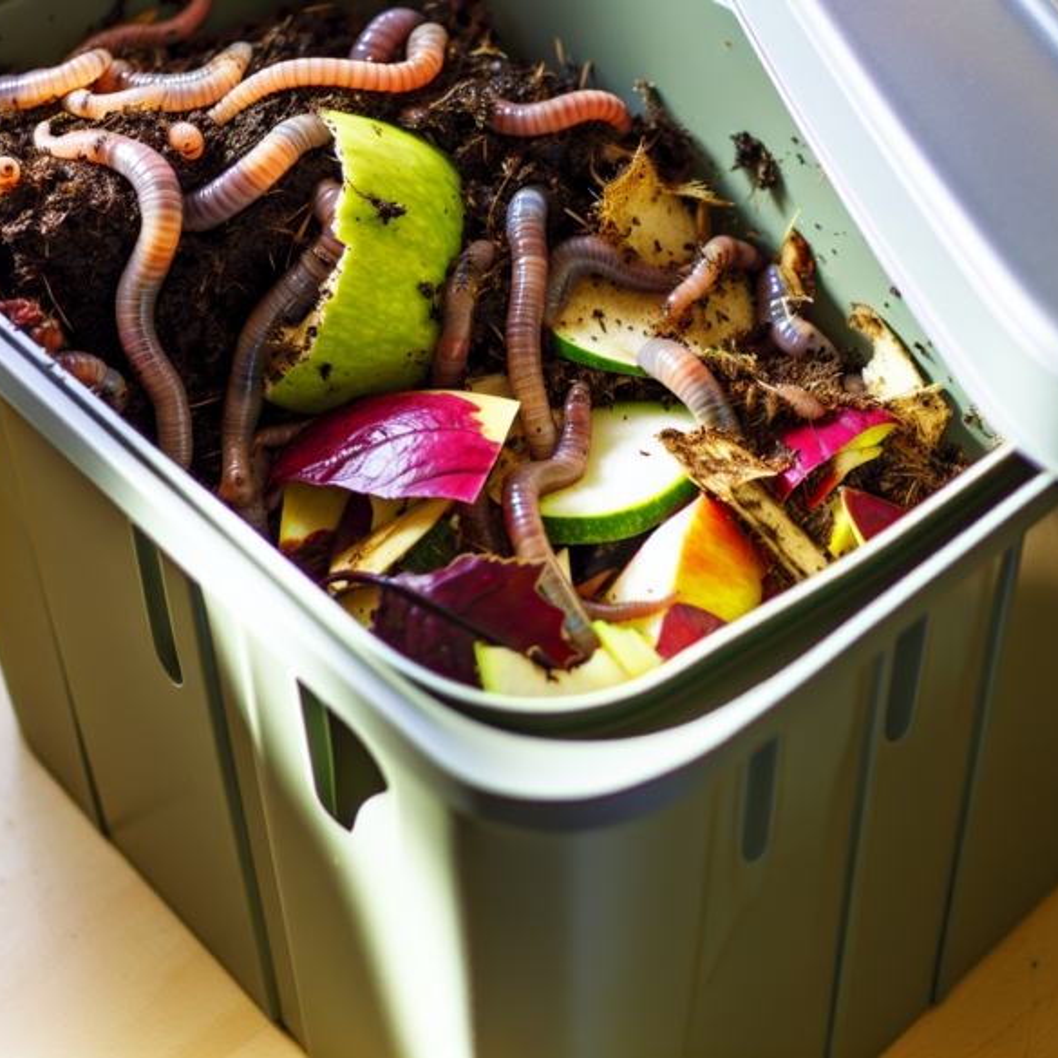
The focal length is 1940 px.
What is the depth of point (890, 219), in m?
0.389
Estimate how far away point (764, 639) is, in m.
0.363
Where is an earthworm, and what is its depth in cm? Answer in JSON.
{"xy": [254, 366], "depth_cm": 47.8}
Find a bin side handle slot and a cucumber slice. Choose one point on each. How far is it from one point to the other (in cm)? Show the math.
Bin side handle slot: pixel (158, 604), depth: about 40.7 cm
Cucumber slice: pixel (641, 317), depth: about 51.6 cm
Offset across the image: about 12.4 cm
Depth offset = 51.6 - 40.7 = 10.9 cm
Straight-line distance = sqrt(offset across the image^2 + depth offset^2) = sqrt(12.4^2 + 10.9^2) = 16.5 cm
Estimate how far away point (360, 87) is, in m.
0.501
